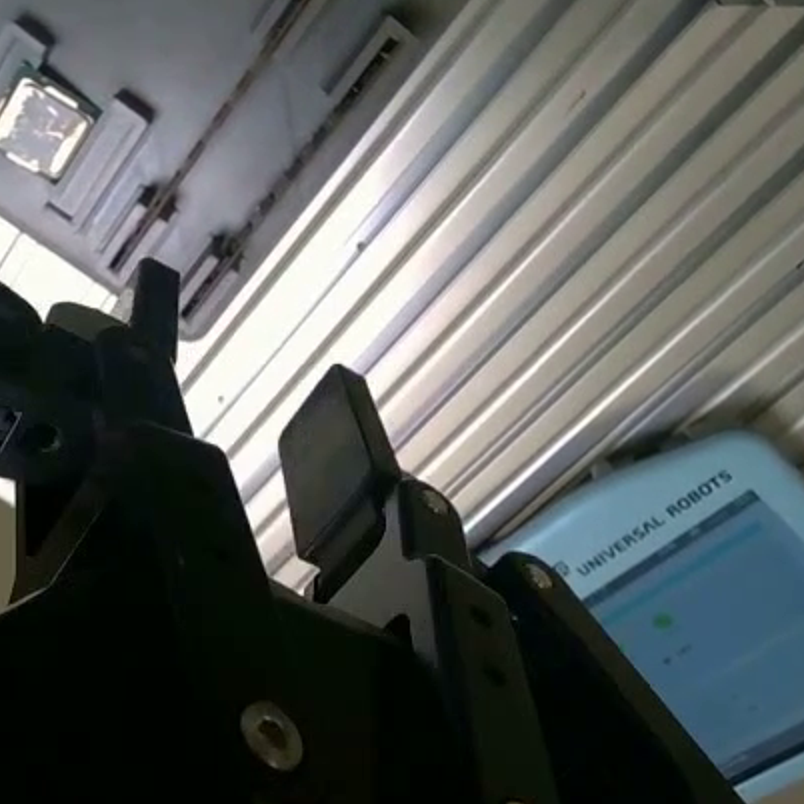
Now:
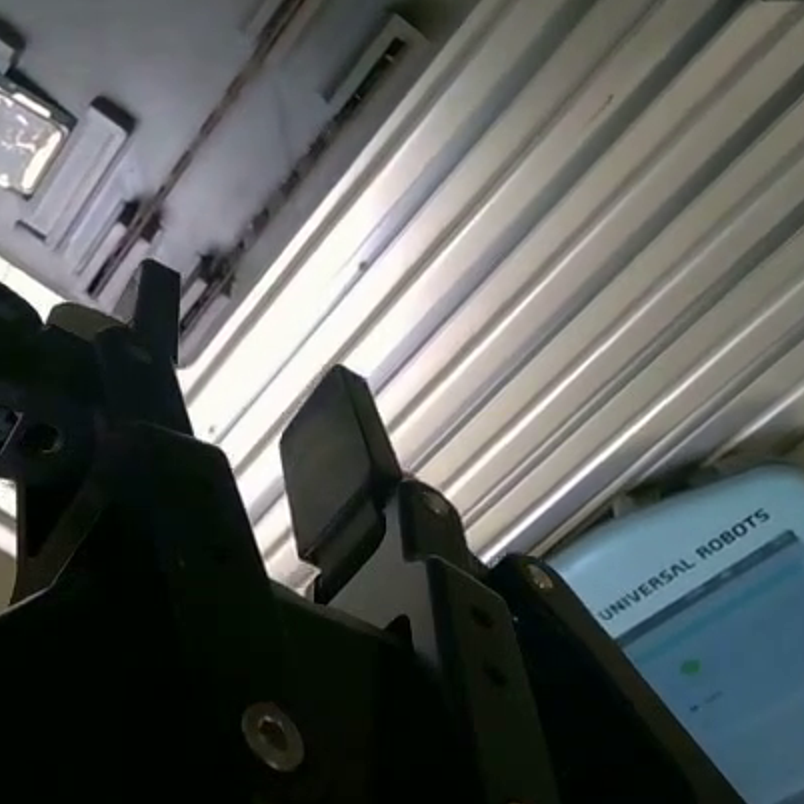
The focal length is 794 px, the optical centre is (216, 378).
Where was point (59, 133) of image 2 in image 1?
[85, 122]
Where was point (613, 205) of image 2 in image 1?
[588, 189]
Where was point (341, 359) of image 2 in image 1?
[340, 331]
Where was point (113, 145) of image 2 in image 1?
[134, 133]
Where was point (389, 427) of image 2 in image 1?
[384, 395]
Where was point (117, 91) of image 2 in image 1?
[138, 84]
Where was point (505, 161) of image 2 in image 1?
[489, 149]
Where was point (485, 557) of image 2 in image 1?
[473, 519]
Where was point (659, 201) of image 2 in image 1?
[630, 186]
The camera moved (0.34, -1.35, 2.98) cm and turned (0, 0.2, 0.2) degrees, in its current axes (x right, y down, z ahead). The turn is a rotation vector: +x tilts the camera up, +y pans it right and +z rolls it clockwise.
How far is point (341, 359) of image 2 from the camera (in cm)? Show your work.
Same point in image 1: (340, 331)
Lens distortion: small
Without the rotation = (340, 331) rotated by (0, -0.2, -0.2) degrees = (337, 331)
Disparity in y = 331 - 359 = -28 px
Pixels from centre = 331 - 378 = -47 px
Depth = (focal length × move down - pixels from centre × move ahead) / disparity = (794 × (-1.35) - (-47) × 2.98) / (-28) = (-1071.9 - (-140.06)) / (-28) = -931.84 / (-28) = 33.3 cm
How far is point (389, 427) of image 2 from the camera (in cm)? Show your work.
Same point in image 1: (384, 395)
Lens distortion: small
Without the rotation = (384, 395) rotated by (0, -0.2, -0.2) degrees = (381, 394)
Disparity in y = 394 - 427 = -33 px
Pixels from centre = 394 - 378 = 16 px
Depth = (focal length × move down - pixels from centre × move ahead) / disparity = (794 × (-1.35) - 16 × 2.98) / (-33) = (-1071.9 - 47.68) / (-33) = -1119.58 / (-33) = 33.9 cm
